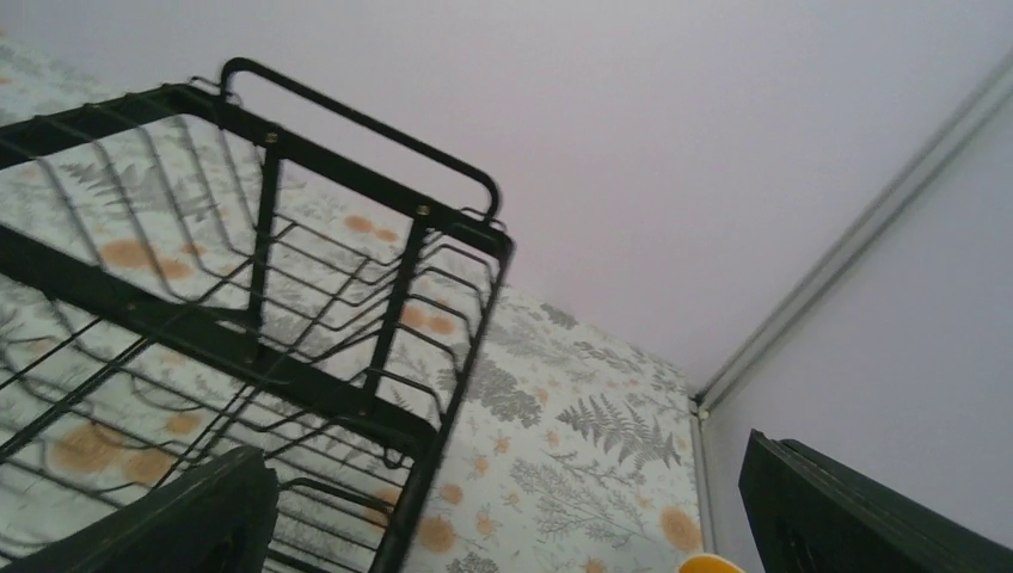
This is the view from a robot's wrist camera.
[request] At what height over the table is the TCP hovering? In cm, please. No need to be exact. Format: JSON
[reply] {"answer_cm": 31}
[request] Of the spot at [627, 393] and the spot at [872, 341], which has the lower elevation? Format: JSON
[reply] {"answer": "spot at [627, 393]"}
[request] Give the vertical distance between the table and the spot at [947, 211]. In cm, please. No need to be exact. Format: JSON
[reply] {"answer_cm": 34}
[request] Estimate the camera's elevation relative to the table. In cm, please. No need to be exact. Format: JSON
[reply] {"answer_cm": 39}
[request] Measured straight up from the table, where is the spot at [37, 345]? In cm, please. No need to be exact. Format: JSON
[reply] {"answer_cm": 0}
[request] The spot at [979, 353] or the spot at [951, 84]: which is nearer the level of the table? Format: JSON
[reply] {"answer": "spot at [979, 353]"}
